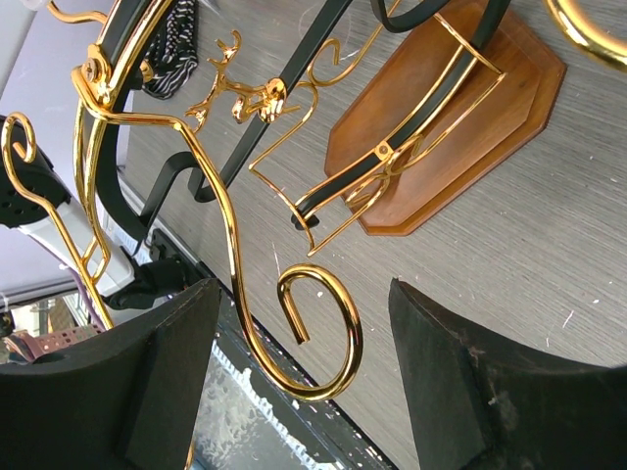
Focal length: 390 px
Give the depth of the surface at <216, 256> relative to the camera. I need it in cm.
61.3
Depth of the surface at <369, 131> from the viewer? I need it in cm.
37.0
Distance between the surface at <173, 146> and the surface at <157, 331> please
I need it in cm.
60.2
